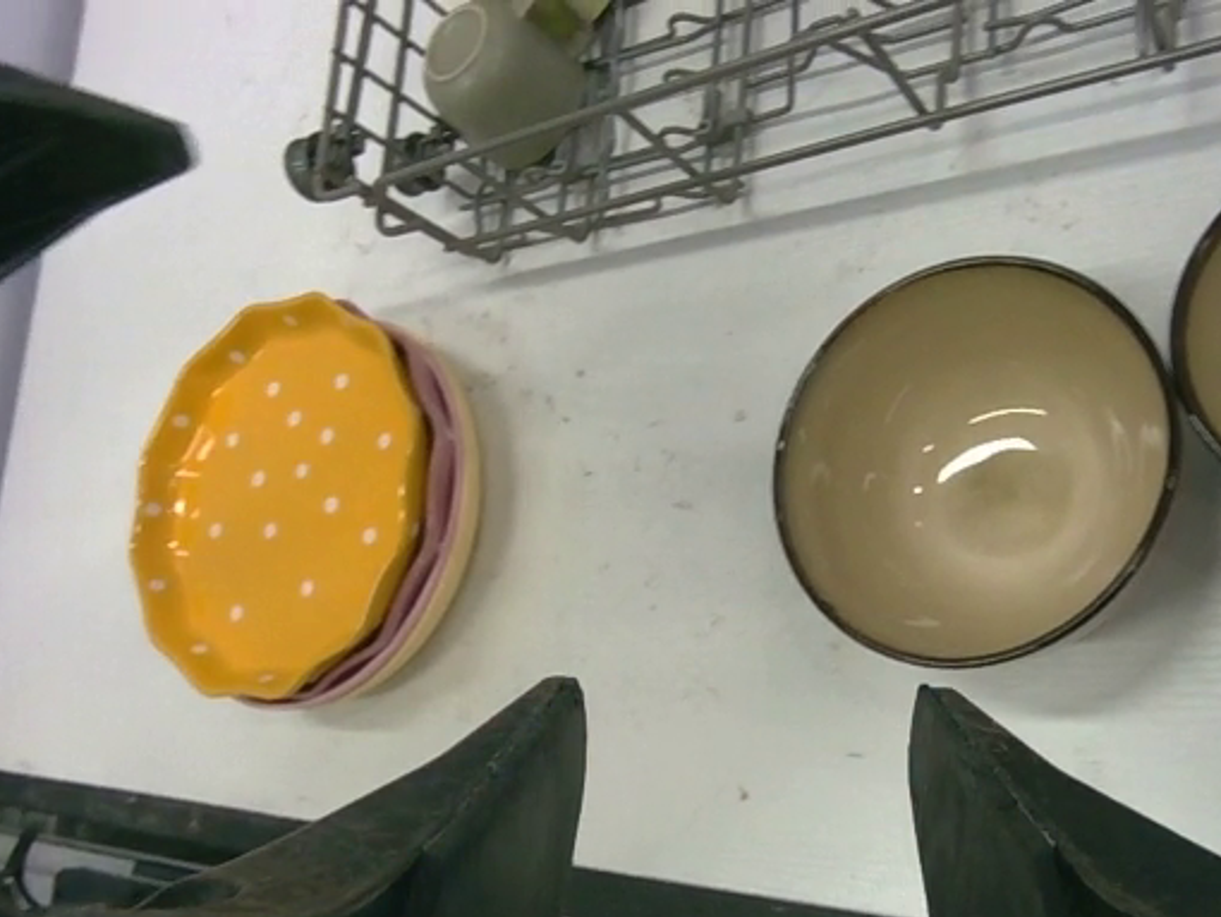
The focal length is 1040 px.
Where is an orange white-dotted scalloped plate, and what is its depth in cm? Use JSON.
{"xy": [281, 477], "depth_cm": 50.6}
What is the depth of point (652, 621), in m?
0.446
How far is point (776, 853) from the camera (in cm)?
40.0
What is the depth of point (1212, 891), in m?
0.075
